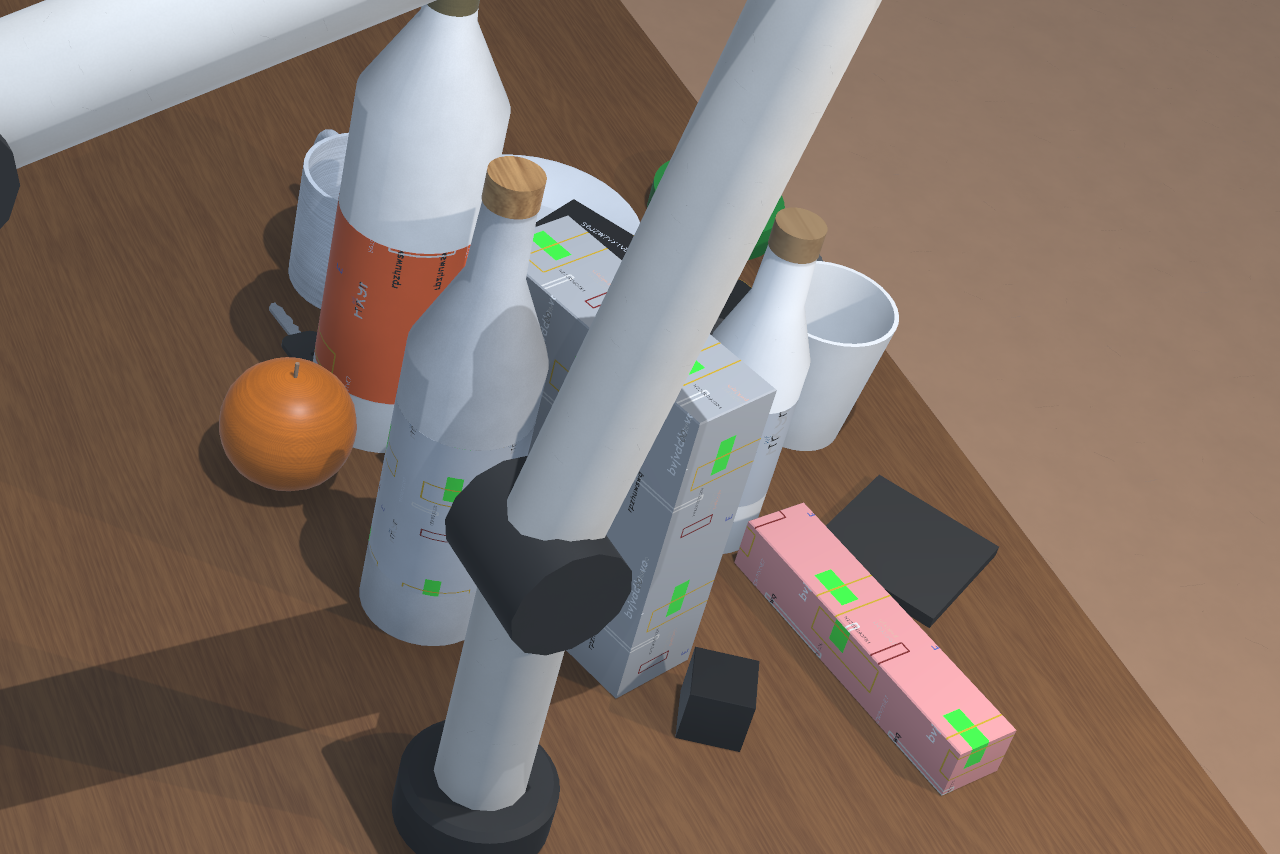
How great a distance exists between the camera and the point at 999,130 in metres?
3.297

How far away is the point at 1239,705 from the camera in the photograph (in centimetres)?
247.8

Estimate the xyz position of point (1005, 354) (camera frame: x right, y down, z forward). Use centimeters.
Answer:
(46.3, -9.2, 288.0)

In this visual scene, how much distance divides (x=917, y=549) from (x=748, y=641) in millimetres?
146

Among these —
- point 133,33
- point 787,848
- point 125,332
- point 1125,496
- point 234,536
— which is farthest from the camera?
point 1125,496

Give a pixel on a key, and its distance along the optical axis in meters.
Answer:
(295, 337), 1.460 meters

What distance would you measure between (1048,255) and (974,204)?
13.1 centimetres

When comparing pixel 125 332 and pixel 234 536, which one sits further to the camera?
pixel 125 332

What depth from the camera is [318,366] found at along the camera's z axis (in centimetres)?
134.1

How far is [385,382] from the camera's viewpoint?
4.470 feet

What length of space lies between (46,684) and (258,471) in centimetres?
18.4

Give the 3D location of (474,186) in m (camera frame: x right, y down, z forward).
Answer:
(-0.094, -0.136, 1.286)

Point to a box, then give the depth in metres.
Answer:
[874,648], 1.308 metres

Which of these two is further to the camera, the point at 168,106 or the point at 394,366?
the point at 394,366

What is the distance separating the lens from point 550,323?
47.88 inches

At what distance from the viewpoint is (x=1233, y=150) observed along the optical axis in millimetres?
3400

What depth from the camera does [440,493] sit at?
47.67 inches

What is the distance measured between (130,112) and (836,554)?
669 millimetres

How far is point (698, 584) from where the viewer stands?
126.8 cm
